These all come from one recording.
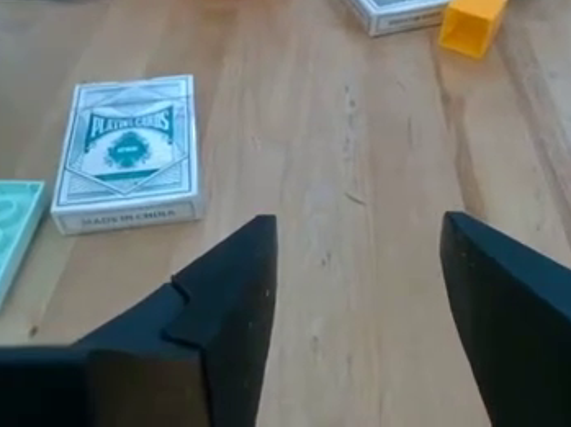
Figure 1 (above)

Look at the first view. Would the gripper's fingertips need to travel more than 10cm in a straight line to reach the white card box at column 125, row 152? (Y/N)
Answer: Y
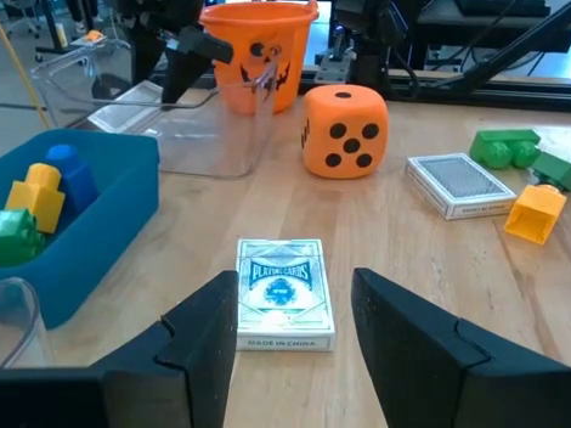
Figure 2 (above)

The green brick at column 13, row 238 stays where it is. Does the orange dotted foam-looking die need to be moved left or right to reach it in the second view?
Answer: left
